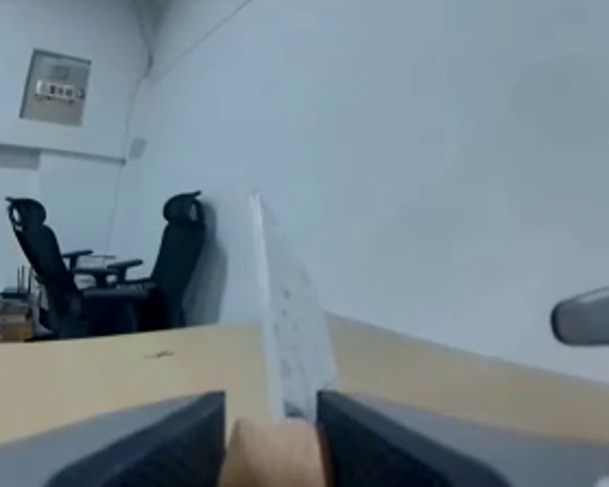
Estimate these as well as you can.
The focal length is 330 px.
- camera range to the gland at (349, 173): gland not found
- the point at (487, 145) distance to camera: 0.70 m
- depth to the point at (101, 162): 2.10 m
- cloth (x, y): not in the image
